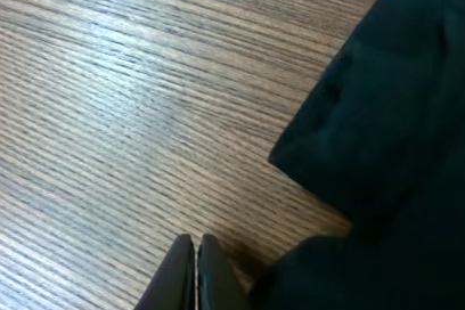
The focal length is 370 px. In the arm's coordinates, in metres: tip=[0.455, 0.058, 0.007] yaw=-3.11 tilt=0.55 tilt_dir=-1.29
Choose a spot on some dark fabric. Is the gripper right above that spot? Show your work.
Dark fabric: pixel (421, 143)
Spot straight below the gripper: (204, 240)
Offset right in the image: about 0.060 m
Offset up in the image: about 0.029 m
Image right, in the arm's axes = (cos(yaw), sin(yaw)) = (cos(-3.11), sin(-3.11)) = (-1.000, -0.032)
Image up, in the arm's axes = (-sin(yaw), cos(yaw)) = (0.032, -1.000)
Move = offset right * image right + offset up * image up = 0.060 * (-1.000, -0.032) + 0.029 * (0.032, -1.000) = (-0.059, -0.031) m
New position = tip + move = (0.455, 0.058) + (-0.059, -0.031) = (0.396, 0.027) m
Length of the move = sqrt((-0.059)^2 + (-0.031)^2) = 0.067 m
Lined up (within 0.02 m)? 0.067 >= 0.02, so no
